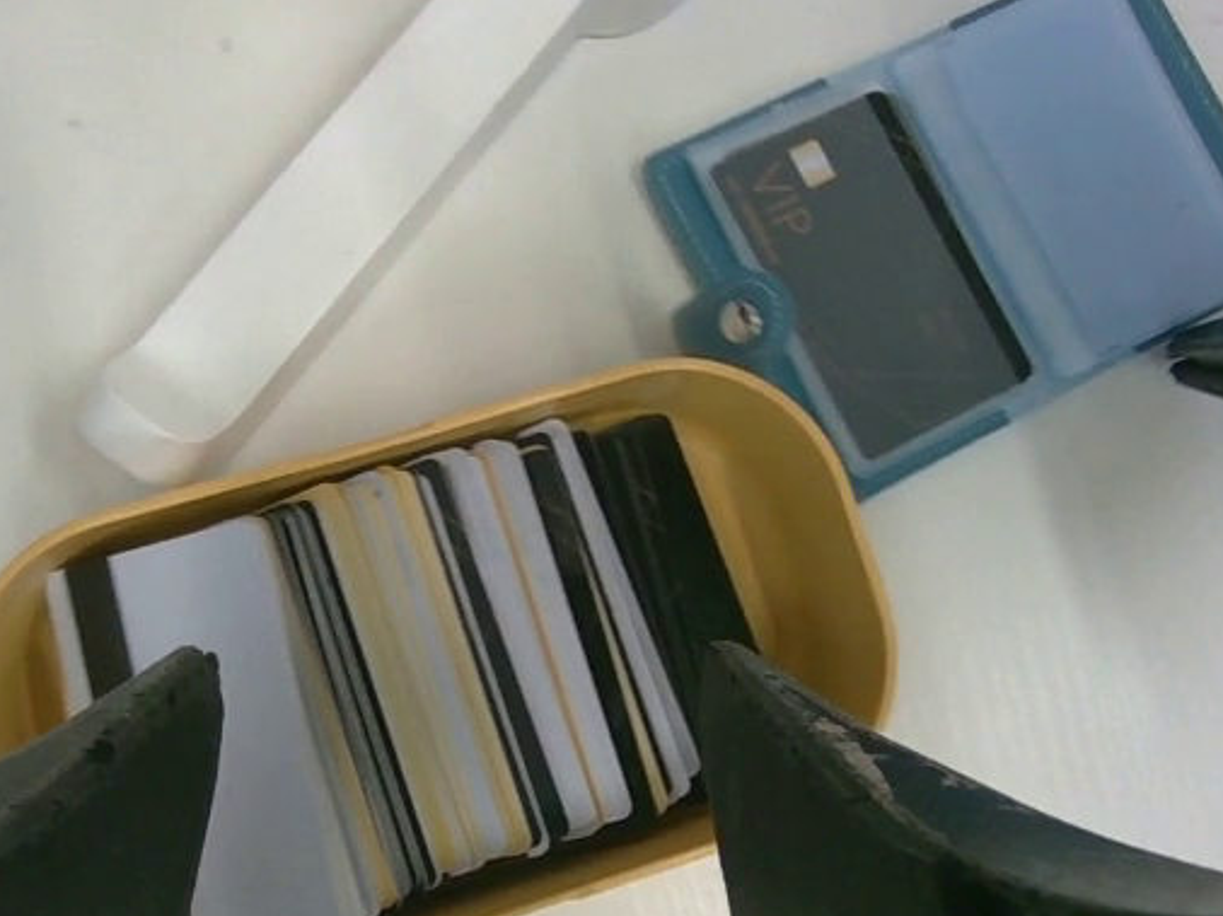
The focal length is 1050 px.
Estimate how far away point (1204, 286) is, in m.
0.275
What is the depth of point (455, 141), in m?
0.248
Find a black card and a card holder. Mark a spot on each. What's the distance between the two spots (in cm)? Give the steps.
Black card: at (849, 225), depth ≈ 26.8 cm
Card holder: at (1113, 213), depth ≈ 27.5 cm
Offset in the image plane ≈ 7.3 cm
Depth offset = 27.5 − 26.8 = 0.7 cm
Total distance = √(offset in the image plane² + depth offset²) = √(7.3² + 0.7²) = 7.3 cm
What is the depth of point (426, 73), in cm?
24.8
